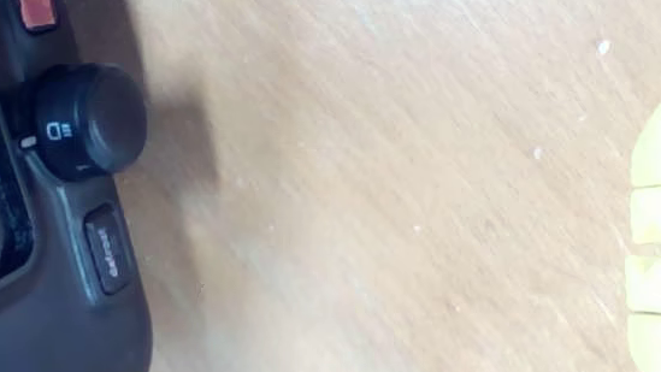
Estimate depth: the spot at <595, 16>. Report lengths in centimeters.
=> 28.2 centimeters
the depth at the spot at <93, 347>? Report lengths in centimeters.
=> 28.6 centimeters
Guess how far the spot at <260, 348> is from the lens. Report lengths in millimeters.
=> 354 millimeters
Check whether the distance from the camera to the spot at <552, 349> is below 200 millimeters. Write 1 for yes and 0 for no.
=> 0
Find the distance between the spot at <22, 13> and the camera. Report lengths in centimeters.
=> 27.1 centimeters
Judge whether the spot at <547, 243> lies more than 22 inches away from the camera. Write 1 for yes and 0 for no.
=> 0
